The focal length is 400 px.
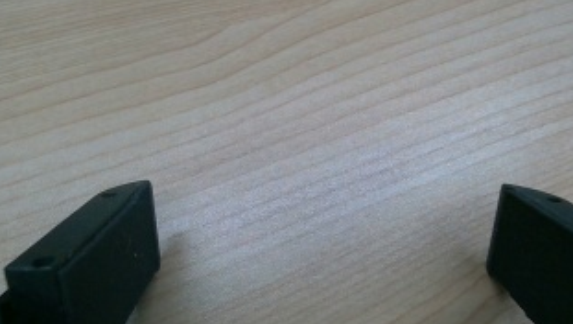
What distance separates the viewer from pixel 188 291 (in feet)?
0.322

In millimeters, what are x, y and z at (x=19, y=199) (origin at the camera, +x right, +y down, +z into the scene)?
(-74, 11, 109)

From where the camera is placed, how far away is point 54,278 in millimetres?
56

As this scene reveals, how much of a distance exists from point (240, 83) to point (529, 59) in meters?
0.099

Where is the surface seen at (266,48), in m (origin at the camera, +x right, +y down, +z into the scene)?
(-0.007, -0.039, 0.138)

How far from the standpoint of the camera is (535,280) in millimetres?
75

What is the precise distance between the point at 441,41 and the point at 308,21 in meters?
0.047

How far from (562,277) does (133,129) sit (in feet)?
0.369

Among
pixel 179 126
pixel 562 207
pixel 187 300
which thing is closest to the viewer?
pixel 562 207

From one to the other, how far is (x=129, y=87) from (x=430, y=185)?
0.320ft

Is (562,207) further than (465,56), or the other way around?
(465,56)

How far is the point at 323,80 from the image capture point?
13.2 cm

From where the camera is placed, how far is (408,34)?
143mm

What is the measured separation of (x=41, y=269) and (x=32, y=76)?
9.9 cm

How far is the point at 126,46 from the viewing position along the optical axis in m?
0.138

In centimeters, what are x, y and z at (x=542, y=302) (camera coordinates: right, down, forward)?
(4.8, 2.7, 7.4)

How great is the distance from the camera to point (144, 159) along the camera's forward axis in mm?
116

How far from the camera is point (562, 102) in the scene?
129mm

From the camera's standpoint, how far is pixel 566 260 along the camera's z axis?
6.8cm

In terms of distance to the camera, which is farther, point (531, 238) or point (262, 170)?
point (262, 170)

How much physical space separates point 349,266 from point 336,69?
66 millimetres

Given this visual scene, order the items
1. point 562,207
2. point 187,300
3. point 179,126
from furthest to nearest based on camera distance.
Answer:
point 179,126 → point 187,300 → point 562,207

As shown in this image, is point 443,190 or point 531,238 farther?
point 443,190
